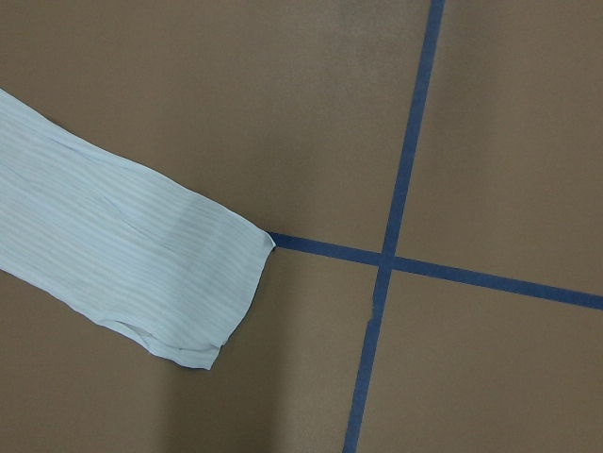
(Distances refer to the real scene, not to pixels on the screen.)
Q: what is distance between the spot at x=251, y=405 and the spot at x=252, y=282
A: 0.094m.
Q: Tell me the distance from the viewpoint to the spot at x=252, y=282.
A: 0.326m.
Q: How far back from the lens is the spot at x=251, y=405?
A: 0.332m.
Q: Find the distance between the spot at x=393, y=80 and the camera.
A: 0.323m.
